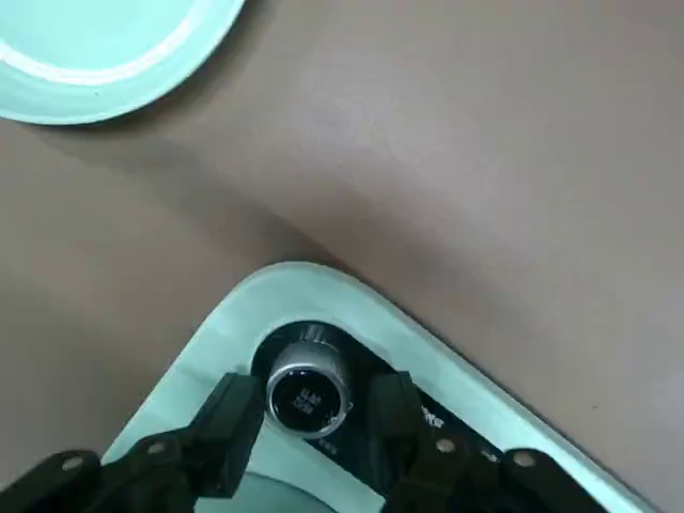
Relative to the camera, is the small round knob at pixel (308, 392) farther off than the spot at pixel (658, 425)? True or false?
false
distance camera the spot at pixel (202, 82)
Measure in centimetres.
20.6 cm
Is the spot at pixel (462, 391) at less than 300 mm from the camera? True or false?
true
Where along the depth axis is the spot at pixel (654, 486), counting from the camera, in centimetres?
24.1 cm
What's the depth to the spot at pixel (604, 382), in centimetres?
22.9 cm
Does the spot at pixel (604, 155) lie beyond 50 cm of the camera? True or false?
false
